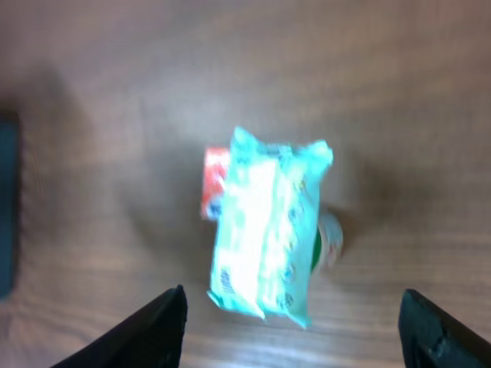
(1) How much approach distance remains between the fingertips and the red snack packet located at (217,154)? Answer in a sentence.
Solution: In the pointing direction, the distance still to close between the jaws and the red snack packet located at (217,154) is 25.0 centimetres.
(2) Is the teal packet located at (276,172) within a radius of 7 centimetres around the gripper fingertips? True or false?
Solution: False
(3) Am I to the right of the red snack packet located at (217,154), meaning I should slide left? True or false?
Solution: True
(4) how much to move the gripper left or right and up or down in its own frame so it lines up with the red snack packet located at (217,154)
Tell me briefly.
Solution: You'd move 7.9 centimetres left and 4.4 centimetres down.
